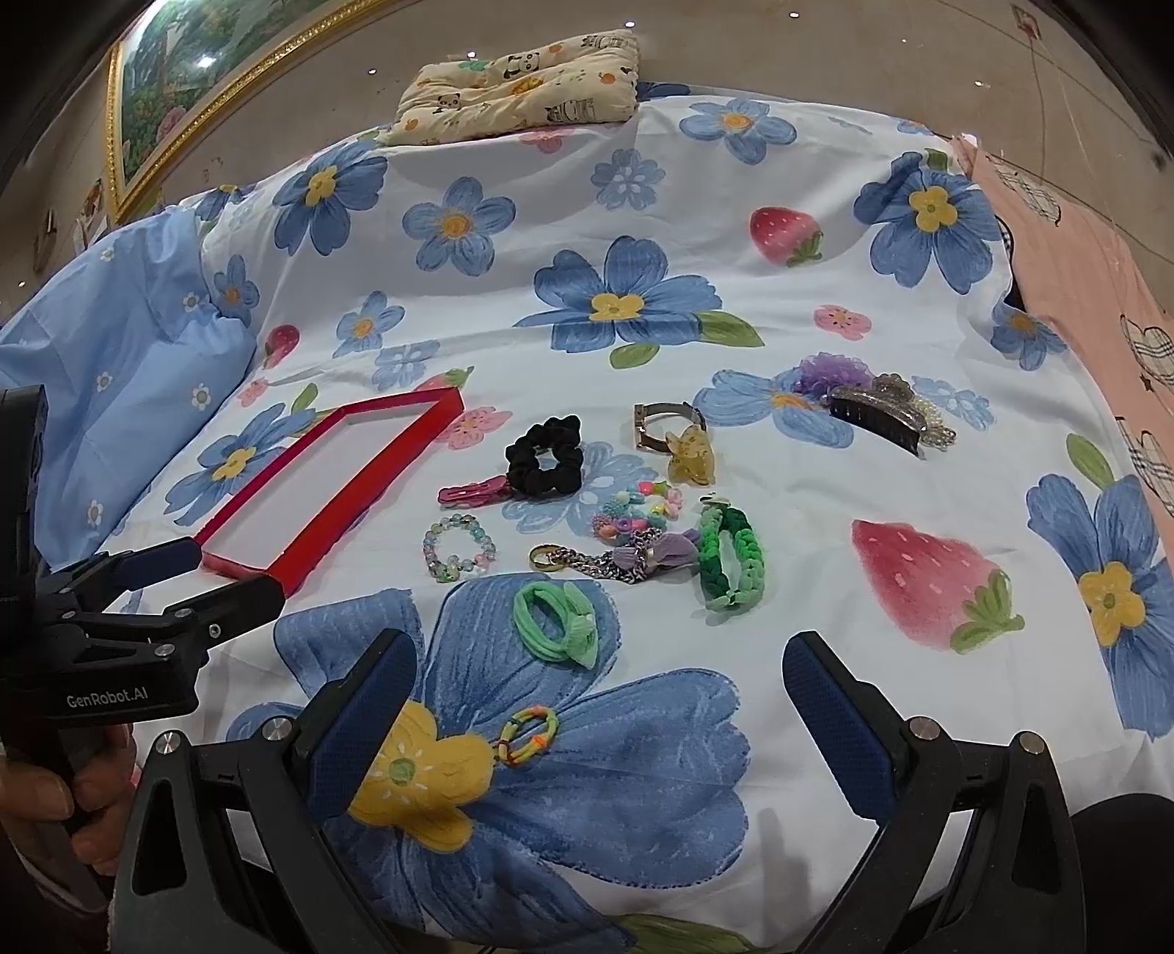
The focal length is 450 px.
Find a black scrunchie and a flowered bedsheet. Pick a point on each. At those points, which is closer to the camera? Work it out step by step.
Black scrunchie: at (556, 435), depth ≈ 35.0 cm
Flowered bedsheet: at (739, 256), depth ≈ 57.3 cm
Comparison: 35.0 < 57.3
Closer: black scrunchie
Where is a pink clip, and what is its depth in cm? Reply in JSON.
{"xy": [491, 492], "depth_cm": 32.8}
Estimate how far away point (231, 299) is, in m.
0.67
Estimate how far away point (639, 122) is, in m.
0.51
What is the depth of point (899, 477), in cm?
27.4
